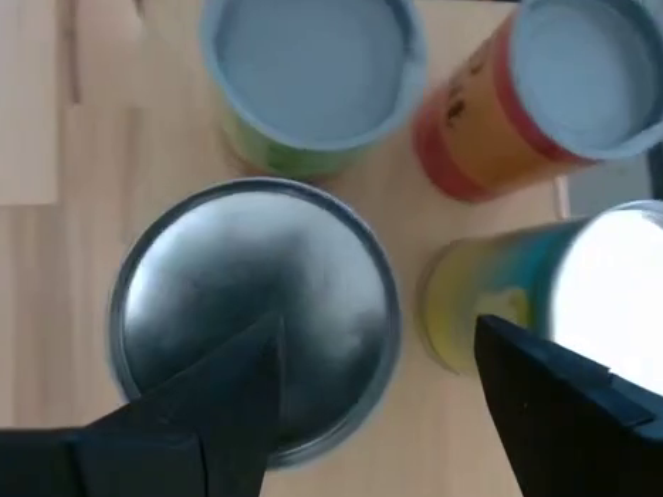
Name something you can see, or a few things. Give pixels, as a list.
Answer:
- silvery-topped can (244,261)

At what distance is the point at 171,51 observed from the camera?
0.232 metres

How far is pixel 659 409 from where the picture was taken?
0.204 feet

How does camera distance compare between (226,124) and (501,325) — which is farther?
(226,124)

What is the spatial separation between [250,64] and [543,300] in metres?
0.107

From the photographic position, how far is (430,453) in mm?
219

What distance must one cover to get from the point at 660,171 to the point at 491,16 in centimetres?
145.1

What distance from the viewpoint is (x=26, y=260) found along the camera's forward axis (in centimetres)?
23.0

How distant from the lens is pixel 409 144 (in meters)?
0.230

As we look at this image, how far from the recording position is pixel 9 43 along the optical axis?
0.776ft

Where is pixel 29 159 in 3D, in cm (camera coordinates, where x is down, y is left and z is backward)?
(-4.4, 15.1, -23.3)

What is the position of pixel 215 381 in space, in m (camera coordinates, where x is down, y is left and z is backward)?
(0.021, 0.018, -0.072)

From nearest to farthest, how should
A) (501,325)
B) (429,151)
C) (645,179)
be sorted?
(501,325)
(429,151)
(645,179)

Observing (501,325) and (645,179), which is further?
(645,179)

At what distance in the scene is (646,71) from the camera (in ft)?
0.525

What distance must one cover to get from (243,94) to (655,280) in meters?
0.134

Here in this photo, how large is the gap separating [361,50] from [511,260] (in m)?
0.081

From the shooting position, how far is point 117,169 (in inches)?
9.50
